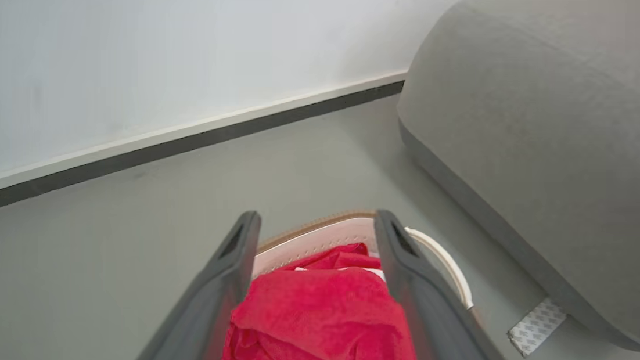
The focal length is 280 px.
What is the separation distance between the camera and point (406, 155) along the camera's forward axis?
2.239ft

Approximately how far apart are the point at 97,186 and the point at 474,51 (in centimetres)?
71.9

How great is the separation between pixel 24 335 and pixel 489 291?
73.6 cm

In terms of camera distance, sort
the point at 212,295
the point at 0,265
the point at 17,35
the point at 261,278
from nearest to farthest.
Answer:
the point at 212,295, the point at 261,278, the point at 17,35, the point at 0,265

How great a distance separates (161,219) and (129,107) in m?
0.219

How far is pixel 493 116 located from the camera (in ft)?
1.347

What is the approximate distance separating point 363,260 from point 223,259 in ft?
0.971

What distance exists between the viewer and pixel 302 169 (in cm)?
62.8

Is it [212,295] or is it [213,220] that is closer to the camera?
[212,295]

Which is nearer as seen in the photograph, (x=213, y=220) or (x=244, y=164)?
(x=213, y=220)

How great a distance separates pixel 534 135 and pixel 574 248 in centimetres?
15.7

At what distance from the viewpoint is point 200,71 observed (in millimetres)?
543

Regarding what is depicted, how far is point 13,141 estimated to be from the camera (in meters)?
0.451

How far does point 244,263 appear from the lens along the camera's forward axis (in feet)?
0.279

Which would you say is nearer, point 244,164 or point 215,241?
point 215,241

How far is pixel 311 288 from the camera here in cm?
29.3

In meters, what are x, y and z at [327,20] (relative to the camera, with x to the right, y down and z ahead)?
(0.015, -0.330, 0.600)

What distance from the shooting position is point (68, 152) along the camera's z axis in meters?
0.511

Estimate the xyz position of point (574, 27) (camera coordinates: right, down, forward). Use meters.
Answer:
(0.319, -0.192, 0.359)

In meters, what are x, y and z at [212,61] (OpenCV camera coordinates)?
(-0.205, -0.226, 0.541)

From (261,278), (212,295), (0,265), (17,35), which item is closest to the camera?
(212,295)

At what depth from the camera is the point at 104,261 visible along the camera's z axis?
0.452 m

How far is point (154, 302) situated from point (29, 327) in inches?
7.18
